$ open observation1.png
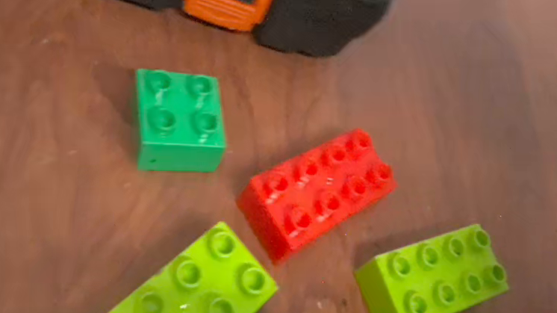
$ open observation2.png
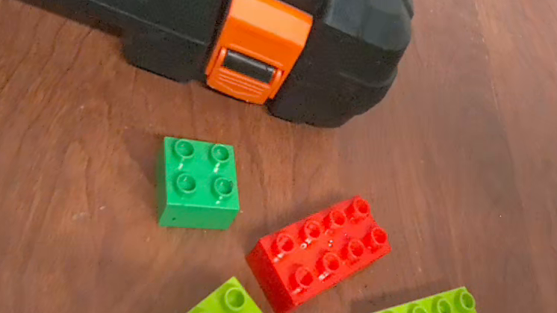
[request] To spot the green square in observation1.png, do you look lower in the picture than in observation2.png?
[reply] no
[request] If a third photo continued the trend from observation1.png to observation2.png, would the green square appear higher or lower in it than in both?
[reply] lower
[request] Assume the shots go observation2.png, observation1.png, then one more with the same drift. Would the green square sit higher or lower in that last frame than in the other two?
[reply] higher
